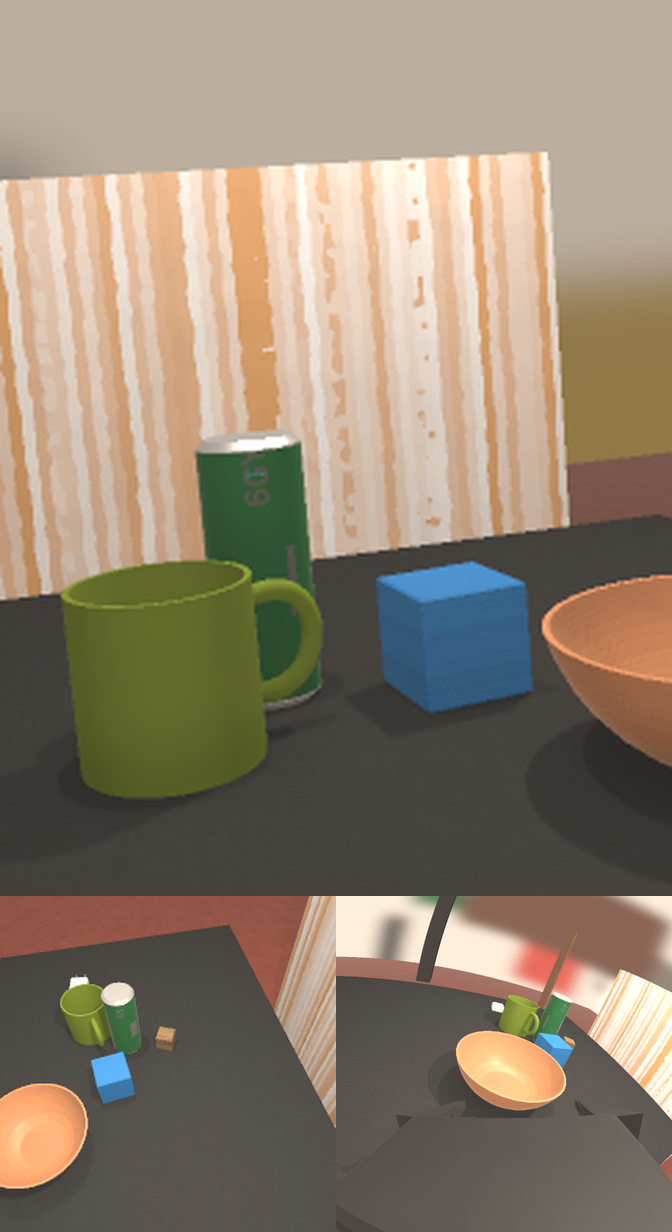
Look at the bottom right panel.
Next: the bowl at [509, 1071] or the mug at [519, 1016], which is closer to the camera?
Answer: bowl
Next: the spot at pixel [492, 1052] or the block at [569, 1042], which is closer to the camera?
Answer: spot at pixel [492, 1052]
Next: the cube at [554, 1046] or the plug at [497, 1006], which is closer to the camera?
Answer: cube
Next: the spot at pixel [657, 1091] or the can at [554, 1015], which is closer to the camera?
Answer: can at [554, 1015]
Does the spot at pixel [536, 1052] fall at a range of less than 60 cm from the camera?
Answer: Yes
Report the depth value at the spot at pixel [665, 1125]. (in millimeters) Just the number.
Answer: 345
